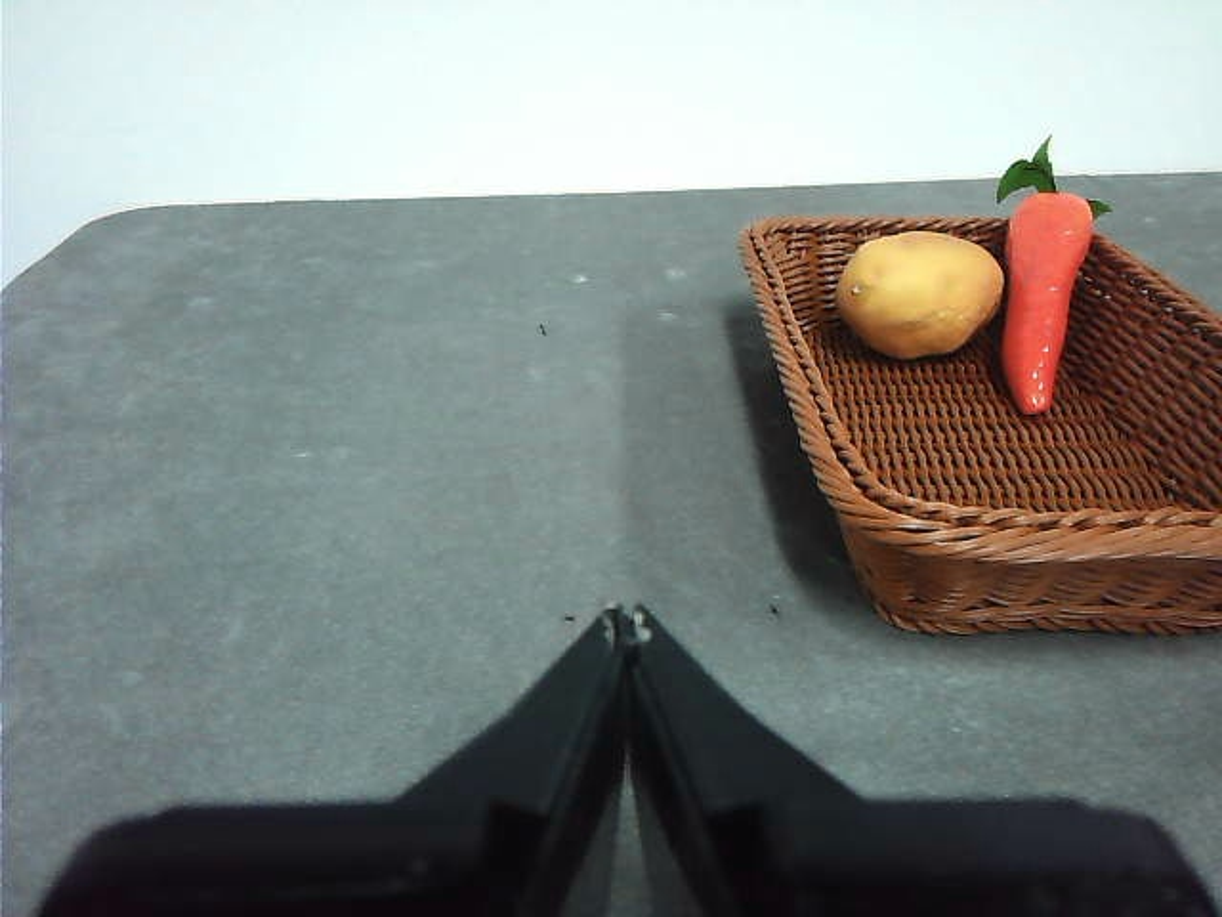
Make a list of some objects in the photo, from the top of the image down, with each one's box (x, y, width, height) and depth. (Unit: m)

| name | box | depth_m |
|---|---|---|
| red carrot | [997, 138, 112, 277] | 0.441 |
| brown wicker basket | [741, 218, 481, 416] | 0.263 |
| yellow potato | [836, 231, 168, 128] | 0.419 |

